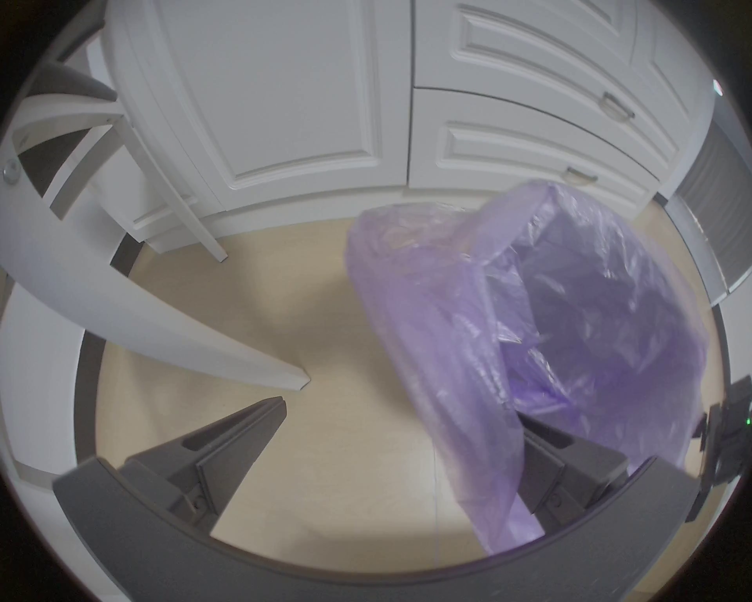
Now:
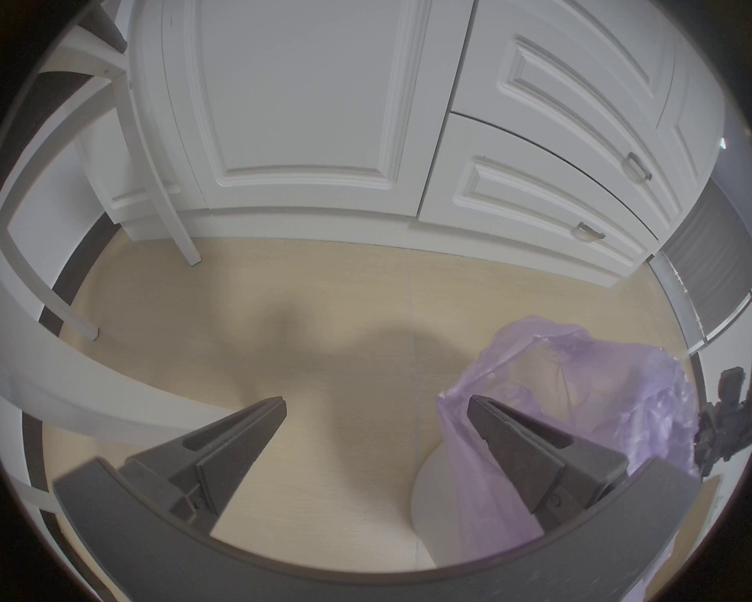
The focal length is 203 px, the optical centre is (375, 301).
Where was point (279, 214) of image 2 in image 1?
[287, 204]
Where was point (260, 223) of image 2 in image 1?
[272, 215]
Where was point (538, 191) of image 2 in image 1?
[517, 142]
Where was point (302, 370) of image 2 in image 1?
[327, 328]
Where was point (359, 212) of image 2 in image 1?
[356, 189]
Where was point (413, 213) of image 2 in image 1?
[403, 182]
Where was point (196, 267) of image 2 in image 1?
[224, 262]
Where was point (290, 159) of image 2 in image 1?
[287, 156]
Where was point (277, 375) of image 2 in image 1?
[307, 335]
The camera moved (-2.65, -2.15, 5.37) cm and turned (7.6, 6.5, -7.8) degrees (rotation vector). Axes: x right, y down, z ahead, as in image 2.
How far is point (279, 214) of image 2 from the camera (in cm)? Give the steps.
In image 1: (287, 204)
Lens distortion: too large to triangulate
Depth ≈ 34.4 cm
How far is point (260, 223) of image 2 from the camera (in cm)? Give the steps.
In image 1: (272, 215)
Lens distortion: too large to triangulate
Depth ≈ 35.9 cm
